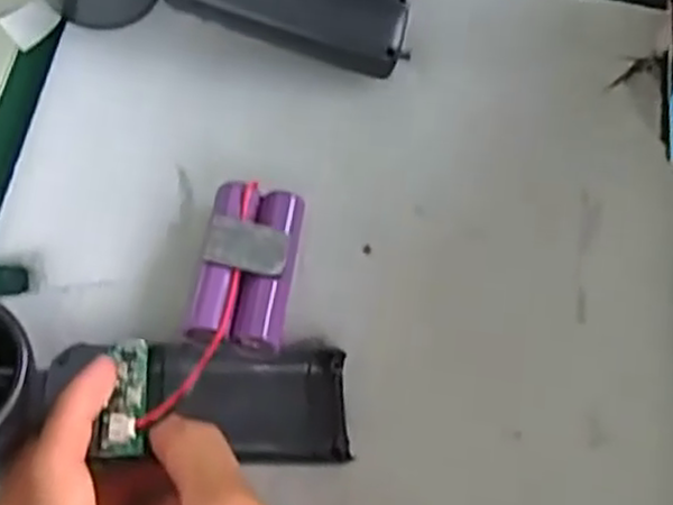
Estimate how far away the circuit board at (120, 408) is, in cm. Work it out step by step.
Edges: (123, 342), (118, 460)
True size ≈ 4.0 cm
Apparent size = √((123 − 118)² + (460 − 342)²) = 118 px
Focal length ≈ 810 px
Depth = focal length × true size / apparent size = 810 × 4.0 / 118 = 27.5 cm
